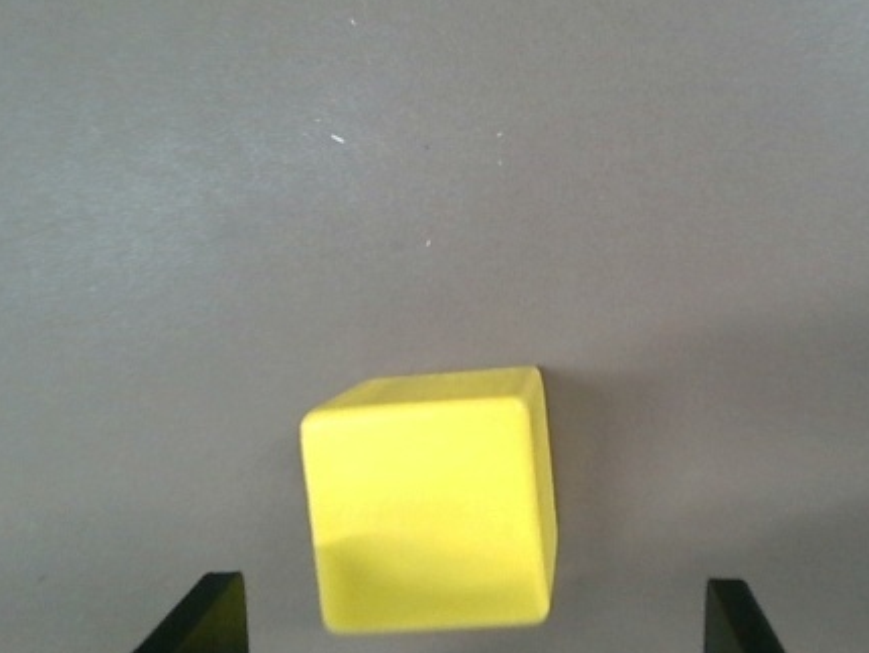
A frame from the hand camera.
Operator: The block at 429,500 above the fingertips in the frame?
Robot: yes
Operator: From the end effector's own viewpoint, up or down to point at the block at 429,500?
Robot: up
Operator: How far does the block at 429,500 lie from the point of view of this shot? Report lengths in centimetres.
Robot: 16.5
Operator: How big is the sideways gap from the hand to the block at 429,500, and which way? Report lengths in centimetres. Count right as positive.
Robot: -1.1
